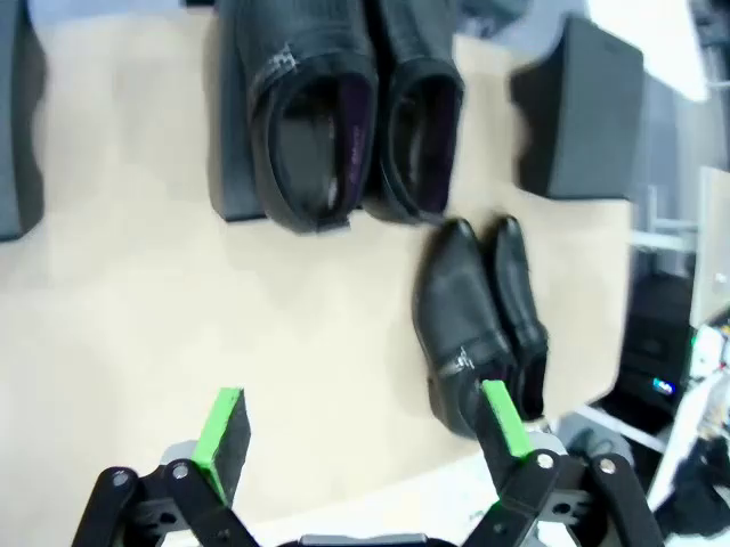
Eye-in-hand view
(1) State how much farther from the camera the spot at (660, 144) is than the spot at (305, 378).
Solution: About 147.5 cm.
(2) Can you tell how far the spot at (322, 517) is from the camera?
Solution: About 63.2 cm.
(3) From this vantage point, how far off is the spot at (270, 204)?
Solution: About 26.3 cm.
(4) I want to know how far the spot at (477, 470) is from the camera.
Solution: About 76.1 cm.
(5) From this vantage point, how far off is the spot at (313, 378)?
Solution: About 44.1 cm.
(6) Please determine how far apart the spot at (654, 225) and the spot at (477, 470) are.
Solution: About 198.5 cm.
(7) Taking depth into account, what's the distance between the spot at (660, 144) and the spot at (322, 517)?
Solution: About 255.0 cm.
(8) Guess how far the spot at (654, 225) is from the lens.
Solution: About 194.4 cm.
